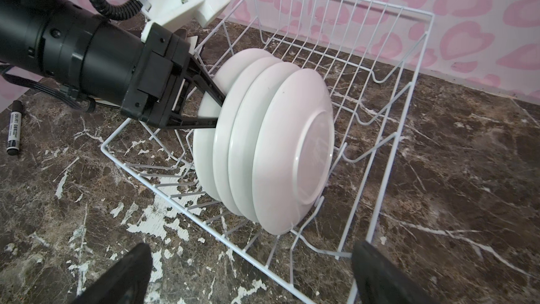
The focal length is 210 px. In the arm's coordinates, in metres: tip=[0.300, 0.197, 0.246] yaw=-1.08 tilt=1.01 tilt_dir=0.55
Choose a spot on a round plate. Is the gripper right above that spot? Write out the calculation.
Round plate: at (296, 135)
Spot straight below the gripper: (263, 263)
Offset right in the image ≈ 0.041 m
Offset up in the image ≈ 0.100 m
Image right, in the arm's axes = (cos(yaw), sin(yaw)) = (cos(-1.08), sin(-1.08)) = (0.471, -0.882)
Image up, in the arm's axes = (-sin(yaw), cos(yaw)) = (0.882, 0.471)
Move = offset right × image right + offset up × image up = 0.041 × (0.471, -0.882) + 0.100 × (0.882, 0.471) = (0.108, 0.011) m
Target = tip + move = (0.300, 0.197) + (0.108, 0.011) = (0.408, 0.208) m
Length of the move = √(0.108² + 0.011²) = 0.109 m
Lined up (within 0.02 m)? 0.109 ≥ 0.02, so no
